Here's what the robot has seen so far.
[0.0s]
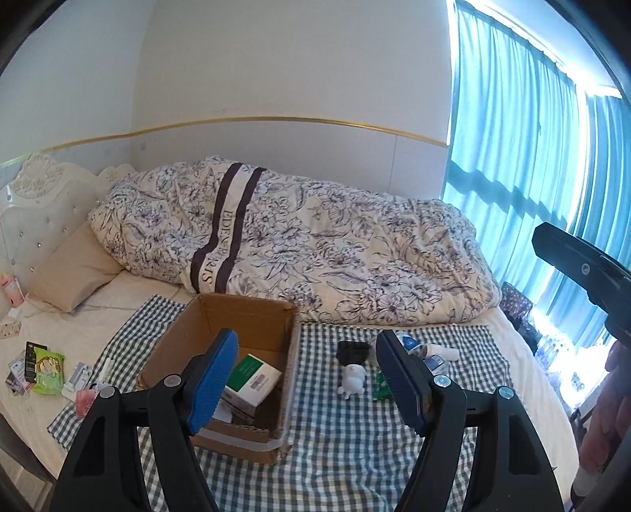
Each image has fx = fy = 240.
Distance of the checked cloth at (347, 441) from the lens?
35.5 cm

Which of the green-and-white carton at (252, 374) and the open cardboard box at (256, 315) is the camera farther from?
the open cardboard box

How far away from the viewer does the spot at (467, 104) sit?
97.8 cm

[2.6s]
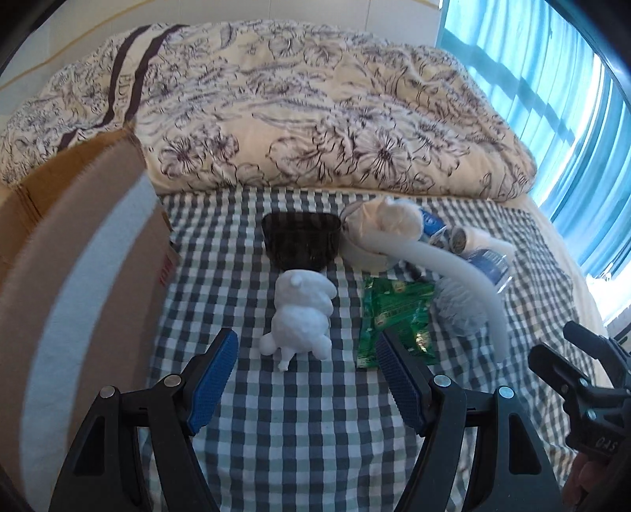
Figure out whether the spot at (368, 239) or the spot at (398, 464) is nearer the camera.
the spot at (398, 464)

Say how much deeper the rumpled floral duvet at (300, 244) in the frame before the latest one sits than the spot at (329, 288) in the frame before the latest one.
17.0 cm

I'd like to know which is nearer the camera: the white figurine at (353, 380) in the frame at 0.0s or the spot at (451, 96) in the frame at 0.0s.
the white figurine at (353, 380) in the frame at 0.0s

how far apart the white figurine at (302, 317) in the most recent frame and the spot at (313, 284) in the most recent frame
2.6 cm

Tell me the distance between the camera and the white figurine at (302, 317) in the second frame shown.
17.4 cm

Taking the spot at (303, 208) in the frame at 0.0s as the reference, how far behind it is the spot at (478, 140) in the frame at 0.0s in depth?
20.5 cm

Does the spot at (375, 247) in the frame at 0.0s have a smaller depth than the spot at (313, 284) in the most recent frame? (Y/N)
N

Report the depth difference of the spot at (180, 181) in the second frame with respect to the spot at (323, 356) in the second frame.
11.4 cm

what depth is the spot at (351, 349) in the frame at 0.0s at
52.0 cm

